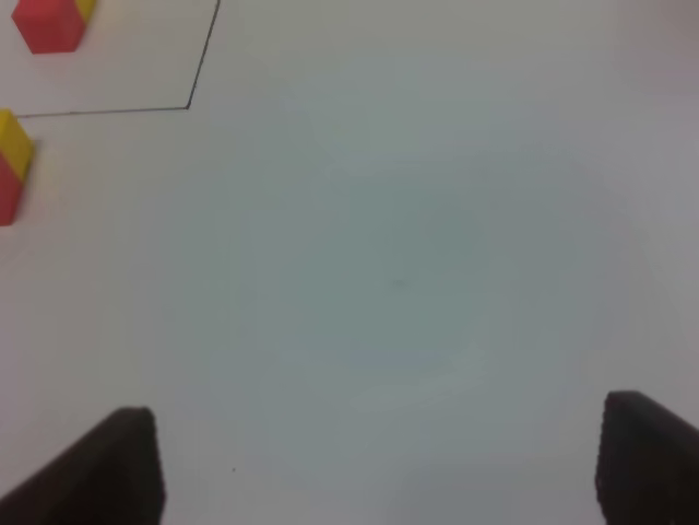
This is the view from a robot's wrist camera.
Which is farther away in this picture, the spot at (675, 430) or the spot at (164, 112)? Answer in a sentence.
In terms of distance to the camera, between the spot at (675, 430) and the spot at (164, 112) the larger belongs to the spot at (164, 112).
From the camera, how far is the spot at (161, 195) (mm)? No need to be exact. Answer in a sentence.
The distance from the camera to the spot at (161, 195) is 479 mm.
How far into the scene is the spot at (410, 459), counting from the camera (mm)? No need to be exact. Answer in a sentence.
Seen from the camera, the spot at (410, 459) lies at a depth of 347 mm.
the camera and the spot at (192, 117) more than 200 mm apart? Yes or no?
yes
